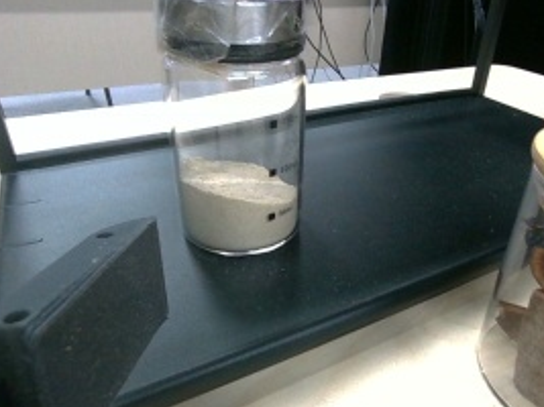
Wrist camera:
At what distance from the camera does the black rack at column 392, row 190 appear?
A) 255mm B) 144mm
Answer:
A
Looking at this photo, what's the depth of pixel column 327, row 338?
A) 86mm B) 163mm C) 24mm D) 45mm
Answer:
B
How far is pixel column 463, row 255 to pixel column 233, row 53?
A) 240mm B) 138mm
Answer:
B
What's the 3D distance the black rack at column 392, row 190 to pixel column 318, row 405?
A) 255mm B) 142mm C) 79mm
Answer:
B
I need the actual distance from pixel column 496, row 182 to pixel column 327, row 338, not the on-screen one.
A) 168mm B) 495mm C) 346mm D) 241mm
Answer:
A
